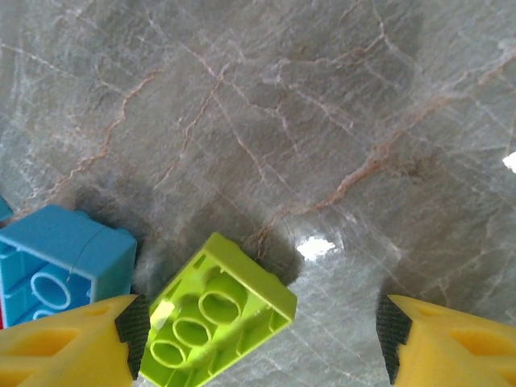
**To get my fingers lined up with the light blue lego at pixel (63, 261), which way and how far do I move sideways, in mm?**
55 mm left

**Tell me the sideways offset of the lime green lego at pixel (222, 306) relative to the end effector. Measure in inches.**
0.5 in left

